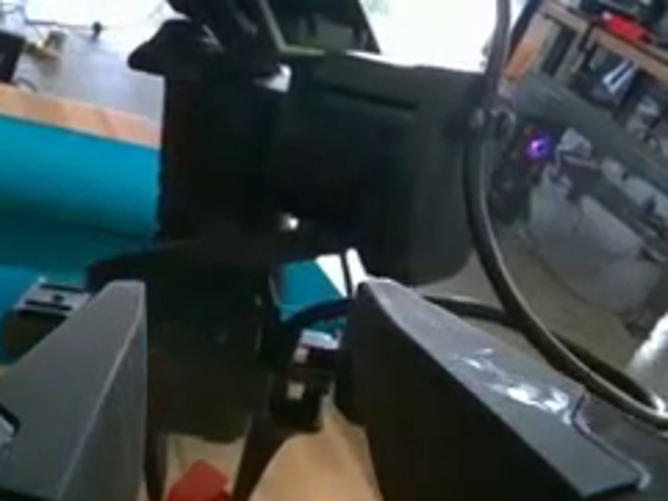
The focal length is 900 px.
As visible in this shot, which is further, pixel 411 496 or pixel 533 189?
pixel 533 189

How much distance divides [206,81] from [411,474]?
10.06 inches

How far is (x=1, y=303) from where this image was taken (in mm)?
447

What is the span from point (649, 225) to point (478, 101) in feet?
11.118

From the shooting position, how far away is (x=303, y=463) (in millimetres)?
522

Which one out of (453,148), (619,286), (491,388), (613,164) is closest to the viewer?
(491,388)

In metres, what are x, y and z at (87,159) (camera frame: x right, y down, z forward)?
(-0.174, -0.064, 0.619)

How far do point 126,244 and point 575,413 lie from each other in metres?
0.594

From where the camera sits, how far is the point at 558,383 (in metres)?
0.085

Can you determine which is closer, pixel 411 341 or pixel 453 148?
pixel 411 341

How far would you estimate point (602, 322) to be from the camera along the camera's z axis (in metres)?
3.218

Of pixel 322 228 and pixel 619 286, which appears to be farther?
pixel 619 286

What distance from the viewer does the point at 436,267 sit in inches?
12.47

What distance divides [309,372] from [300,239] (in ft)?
0.233

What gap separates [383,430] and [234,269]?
0.248 metres

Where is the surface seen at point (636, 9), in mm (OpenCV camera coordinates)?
(1162, -948, 3689)

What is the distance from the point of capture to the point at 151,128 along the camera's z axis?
0.870 meters

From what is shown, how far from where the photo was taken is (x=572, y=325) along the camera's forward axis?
3.075 metres

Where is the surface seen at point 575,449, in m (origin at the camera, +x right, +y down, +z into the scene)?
(0.018, 0.015, 0.073)

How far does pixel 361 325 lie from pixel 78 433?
0.052 meters

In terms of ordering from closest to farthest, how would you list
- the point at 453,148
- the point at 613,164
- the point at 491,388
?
the point at 491,388 < the point at 453,148 < the point at 613,164

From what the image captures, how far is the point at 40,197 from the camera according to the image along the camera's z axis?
1.996 feet

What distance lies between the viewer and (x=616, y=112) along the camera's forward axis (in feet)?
12.305
